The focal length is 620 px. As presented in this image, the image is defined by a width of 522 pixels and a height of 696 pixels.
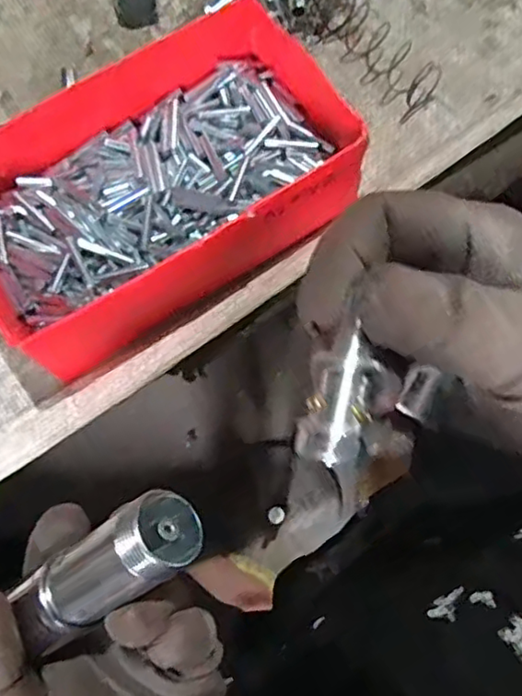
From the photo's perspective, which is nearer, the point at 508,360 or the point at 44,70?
the point at 508,360

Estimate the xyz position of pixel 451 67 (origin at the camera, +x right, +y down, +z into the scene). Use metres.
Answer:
(0.111, -0.163, 0.367)

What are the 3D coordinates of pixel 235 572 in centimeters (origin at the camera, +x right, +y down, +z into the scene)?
(-3.3, 28.4, 76.5)

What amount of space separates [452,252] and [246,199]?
0.163 metres

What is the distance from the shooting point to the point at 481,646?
224 mm

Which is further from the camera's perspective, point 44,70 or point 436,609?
point 44,70

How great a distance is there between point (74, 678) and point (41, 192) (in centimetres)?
22.8

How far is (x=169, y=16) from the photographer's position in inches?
15.37

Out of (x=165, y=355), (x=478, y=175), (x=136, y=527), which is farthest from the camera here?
(x=478, y=175)

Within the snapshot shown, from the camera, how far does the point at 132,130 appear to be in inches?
13.29

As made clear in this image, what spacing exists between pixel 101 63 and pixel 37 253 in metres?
0.137

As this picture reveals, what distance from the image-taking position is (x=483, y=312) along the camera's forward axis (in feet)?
0.567

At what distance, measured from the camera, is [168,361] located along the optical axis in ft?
1.054

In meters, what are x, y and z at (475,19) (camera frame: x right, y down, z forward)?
(0.129, -0.195, 0.378)

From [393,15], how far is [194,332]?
23.4 centimetres

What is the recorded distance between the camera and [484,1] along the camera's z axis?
38.2cm

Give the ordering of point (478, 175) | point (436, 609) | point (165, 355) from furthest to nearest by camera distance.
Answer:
point (478, 175)
point (165, 355)
point (436, 609)

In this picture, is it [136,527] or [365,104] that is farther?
[365,104]

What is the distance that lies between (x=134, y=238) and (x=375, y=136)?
0.150 metres

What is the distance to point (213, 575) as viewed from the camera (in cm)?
74.3

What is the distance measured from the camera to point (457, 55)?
1.214ft

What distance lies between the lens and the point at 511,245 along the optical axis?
0.627 feet

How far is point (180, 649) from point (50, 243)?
210 mm
